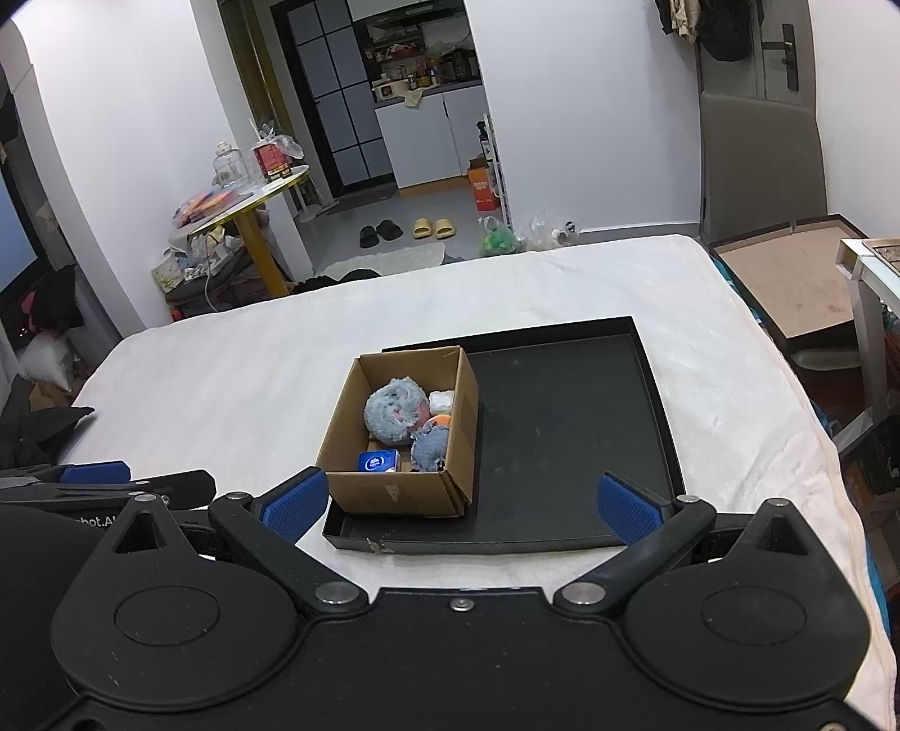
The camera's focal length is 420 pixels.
With the gripper fingers opening to 16 in, is the cardboard box at (404, 491) too wide to fit between them?
Answer: No
From the blue tissue pack at (386, 460), in which camera directions and by how much does the cardboard box at (404, 491) lie? Left/right, up/down, forward/back please. I need it in inches.
Answer: Right 1.3 in, down 0.6 in and back 3.1 in
